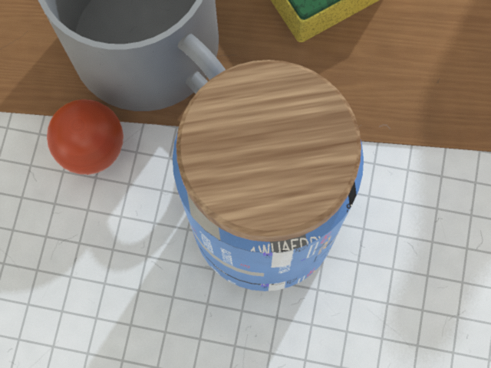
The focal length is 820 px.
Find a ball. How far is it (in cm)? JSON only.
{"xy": [84, 136], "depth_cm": 44.5}
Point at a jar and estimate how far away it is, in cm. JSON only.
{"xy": [267, 172], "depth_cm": 32.9}
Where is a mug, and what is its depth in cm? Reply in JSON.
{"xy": [143, 63], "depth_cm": 42.5}
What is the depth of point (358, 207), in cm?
47.7
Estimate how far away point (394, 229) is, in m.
0.474
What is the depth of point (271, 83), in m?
0.339
